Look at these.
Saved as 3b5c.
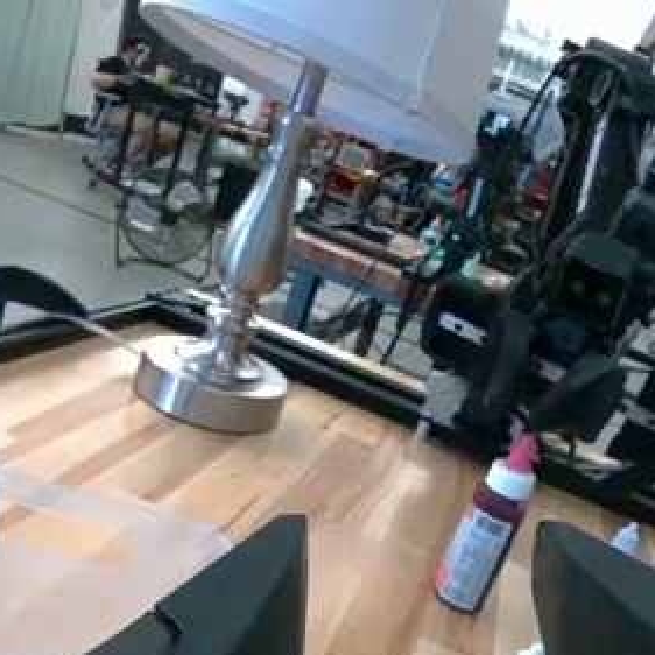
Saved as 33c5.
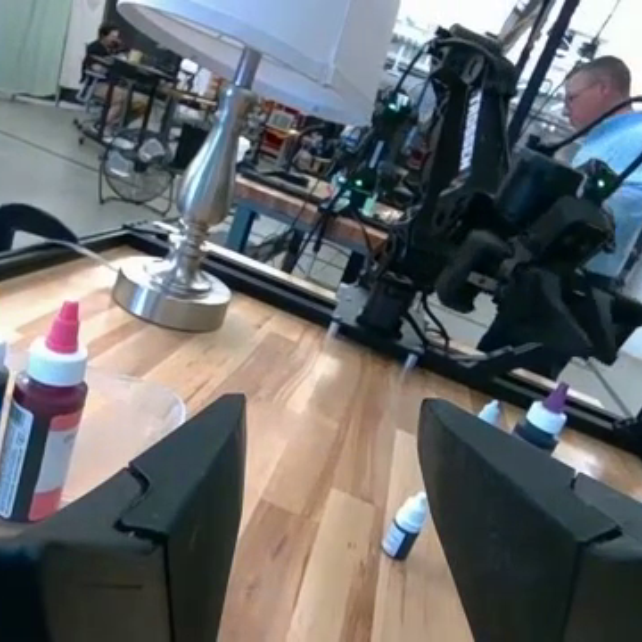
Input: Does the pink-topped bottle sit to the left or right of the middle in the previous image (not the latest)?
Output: right
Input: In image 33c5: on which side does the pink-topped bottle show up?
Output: left
